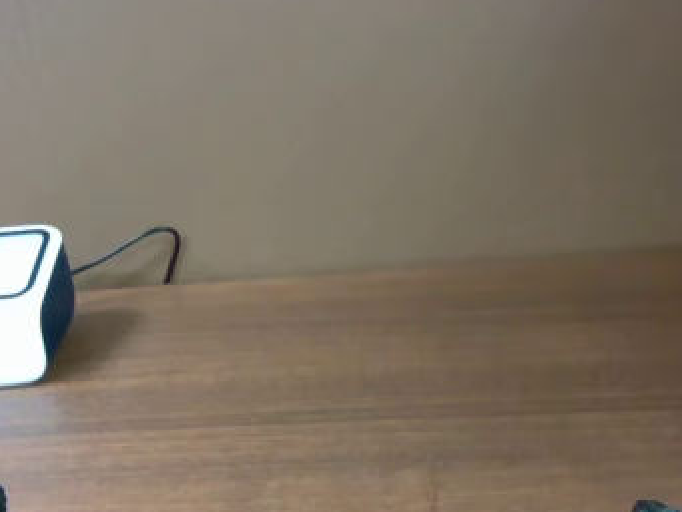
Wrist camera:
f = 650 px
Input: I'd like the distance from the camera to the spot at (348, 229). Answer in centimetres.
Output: approximately 62.7 cm
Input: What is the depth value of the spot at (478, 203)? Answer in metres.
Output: approximately 0.624 m
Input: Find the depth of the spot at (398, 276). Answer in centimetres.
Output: approximately 61.8 cm
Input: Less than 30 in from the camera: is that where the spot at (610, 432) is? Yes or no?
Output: yes
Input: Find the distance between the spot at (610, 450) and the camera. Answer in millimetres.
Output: approximately 380 mm
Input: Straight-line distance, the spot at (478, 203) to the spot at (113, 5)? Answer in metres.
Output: approximately 0.364 m
